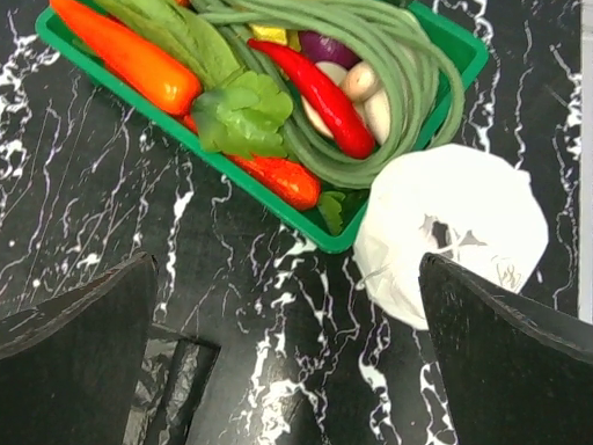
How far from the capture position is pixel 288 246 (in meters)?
0.435

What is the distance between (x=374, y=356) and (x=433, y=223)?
145 mm

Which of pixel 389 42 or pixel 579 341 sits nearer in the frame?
pixel 579 341

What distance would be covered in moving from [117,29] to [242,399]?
1.153 ft

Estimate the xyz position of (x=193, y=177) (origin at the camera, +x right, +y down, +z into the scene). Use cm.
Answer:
(-10.3, -4.5, 45.3)

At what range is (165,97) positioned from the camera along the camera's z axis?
15.56 inches

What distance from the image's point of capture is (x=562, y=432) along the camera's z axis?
0.245 ft

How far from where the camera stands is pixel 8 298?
16.83 inches

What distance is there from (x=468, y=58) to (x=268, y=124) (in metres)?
0.201

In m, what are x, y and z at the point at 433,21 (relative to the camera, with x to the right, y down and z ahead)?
(0.130, -0.191, 0.423)

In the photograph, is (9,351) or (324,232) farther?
(324,232)

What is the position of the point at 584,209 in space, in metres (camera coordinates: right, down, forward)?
(0.285, -0.013, 0.446)

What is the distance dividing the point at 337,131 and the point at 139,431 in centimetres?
31.5

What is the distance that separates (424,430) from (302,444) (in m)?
0.105

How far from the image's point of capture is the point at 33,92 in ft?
1.575

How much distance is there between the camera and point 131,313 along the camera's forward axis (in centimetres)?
12.5

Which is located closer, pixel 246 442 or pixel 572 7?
pixel 246 442

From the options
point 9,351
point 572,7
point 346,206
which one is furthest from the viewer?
point 572,7

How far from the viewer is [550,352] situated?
0.251ft

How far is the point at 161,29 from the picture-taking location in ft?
1.342

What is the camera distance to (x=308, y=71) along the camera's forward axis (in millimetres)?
393

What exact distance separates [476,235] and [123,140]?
35.1 centimetres

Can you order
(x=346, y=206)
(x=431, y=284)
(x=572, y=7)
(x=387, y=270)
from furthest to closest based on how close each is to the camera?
1. (x=572, y=7)
2. (x=346, y=206)
3. (x=387, y=270)
4. (x=431, y=284)
